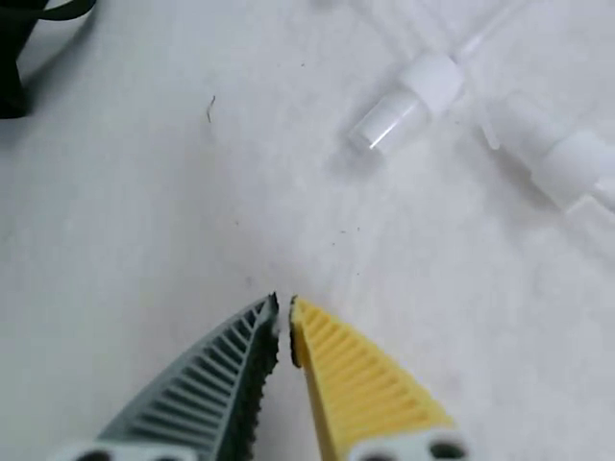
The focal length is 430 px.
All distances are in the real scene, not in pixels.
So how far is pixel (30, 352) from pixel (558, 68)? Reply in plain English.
They're about 24.8 centimetres apart.
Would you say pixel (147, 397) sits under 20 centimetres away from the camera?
yes
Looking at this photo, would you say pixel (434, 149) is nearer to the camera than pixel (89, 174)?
yes
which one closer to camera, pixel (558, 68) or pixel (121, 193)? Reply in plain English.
Pixel (558, 68), I think.
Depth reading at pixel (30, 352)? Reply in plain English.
Close to 18.9 centimetres.
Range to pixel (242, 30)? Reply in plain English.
Approximately 21.2 centimetres.
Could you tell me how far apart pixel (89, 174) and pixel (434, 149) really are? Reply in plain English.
That's roughly 15.9 centimetres.
